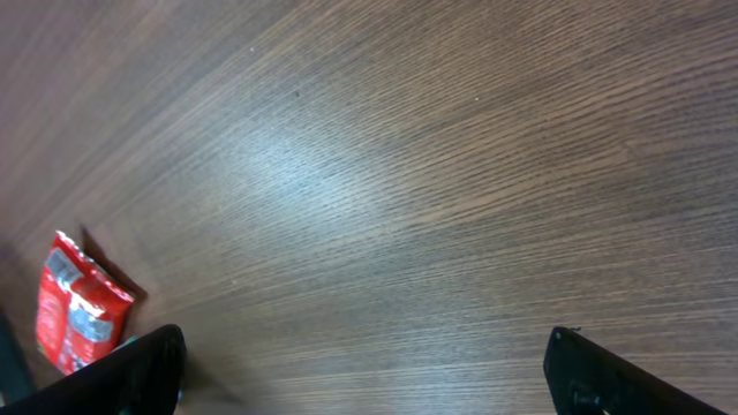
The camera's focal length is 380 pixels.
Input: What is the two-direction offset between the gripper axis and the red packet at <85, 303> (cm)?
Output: Move the gripper 25.9 cm to the left and 15.2 cm down.
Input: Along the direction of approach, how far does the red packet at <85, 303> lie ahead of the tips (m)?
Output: The red packet at <85, 303> is 0.200 m ahead.
